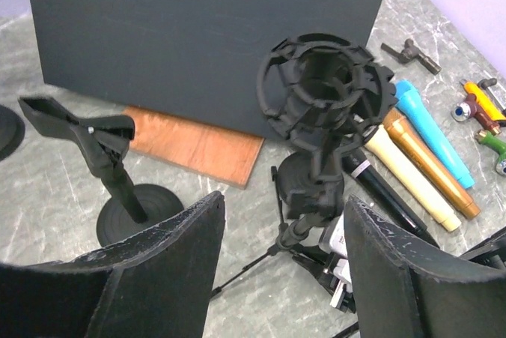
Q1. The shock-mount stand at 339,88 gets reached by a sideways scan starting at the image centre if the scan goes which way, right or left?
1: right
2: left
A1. 1

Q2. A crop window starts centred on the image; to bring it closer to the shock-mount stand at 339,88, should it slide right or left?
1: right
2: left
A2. 1

